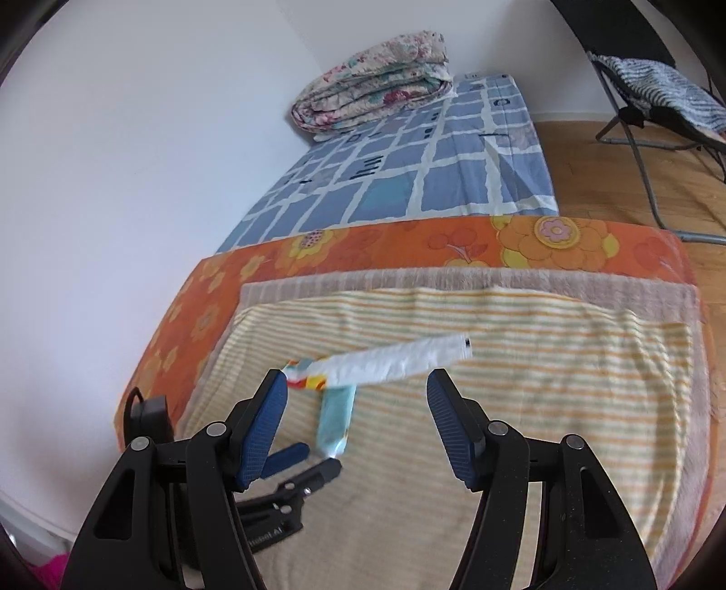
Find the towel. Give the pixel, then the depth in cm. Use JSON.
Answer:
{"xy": [545, 386], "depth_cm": 17.4}

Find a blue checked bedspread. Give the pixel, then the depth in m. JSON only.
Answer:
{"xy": [409, 173], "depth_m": 0.548}

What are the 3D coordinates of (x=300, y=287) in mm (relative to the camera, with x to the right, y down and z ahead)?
(-82, -21, 393)

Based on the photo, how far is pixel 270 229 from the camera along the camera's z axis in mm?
724

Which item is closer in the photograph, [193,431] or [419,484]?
[419,484]

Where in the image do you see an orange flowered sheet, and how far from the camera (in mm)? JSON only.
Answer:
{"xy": [409, 245], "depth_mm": 367}

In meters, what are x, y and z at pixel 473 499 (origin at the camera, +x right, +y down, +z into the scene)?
(0.083, 0.142, 0.152)

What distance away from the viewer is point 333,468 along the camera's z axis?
7.37 inches

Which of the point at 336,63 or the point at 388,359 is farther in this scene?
the point at 336,63

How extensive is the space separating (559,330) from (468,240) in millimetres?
167

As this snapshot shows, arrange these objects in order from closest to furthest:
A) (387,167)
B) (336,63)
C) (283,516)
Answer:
(283,516) < (387,167) < (336,63)

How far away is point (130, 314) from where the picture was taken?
66.3 centimetres

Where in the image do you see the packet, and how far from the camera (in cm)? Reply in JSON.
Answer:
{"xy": [336, 420], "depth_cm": 23.4}

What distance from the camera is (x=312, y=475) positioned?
0.565 ft

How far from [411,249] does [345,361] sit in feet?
0.590

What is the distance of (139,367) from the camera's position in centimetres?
64.3

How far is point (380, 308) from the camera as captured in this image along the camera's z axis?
30.3cm

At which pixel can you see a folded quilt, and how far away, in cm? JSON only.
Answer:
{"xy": [377, 86], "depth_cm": 87.2}

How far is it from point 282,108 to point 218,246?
0.747 metres

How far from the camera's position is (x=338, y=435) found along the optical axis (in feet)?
0.727

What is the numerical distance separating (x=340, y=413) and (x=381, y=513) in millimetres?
98

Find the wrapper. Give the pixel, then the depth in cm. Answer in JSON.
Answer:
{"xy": [395, 361], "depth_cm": 24.0}

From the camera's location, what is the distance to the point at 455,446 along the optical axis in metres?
0.077
